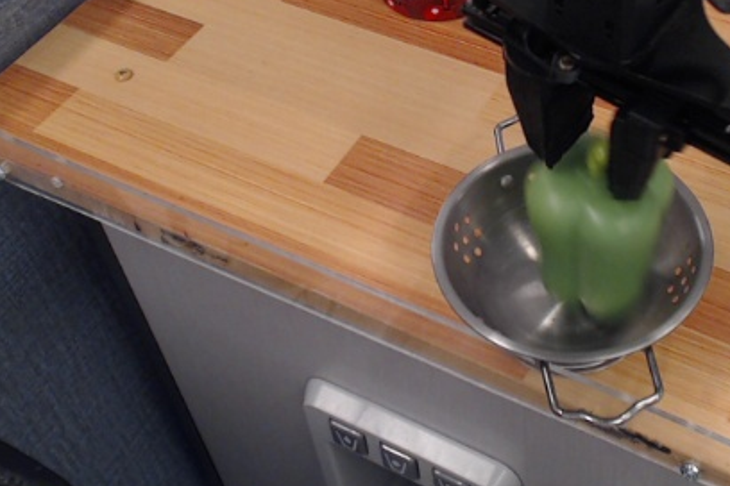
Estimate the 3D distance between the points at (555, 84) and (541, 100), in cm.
0.8
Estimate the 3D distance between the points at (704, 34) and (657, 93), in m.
0.021
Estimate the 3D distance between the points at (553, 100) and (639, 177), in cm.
3.7
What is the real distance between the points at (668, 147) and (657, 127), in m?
0.015
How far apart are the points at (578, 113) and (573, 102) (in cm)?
1.0
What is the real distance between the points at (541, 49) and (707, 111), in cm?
5.3
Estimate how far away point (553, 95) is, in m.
0.340
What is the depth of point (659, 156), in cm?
31.5
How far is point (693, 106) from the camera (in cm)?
31.2
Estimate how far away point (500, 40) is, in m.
0.340
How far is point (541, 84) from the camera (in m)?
0.328
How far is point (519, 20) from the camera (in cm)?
32.6
